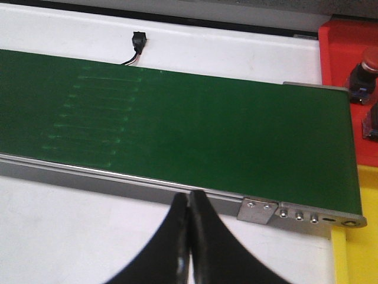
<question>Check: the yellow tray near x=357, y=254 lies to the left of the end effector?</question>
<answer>no</answer>
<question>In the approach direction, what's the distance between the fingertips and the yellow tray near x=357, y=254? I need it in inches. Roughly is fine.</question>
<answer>6</answer>
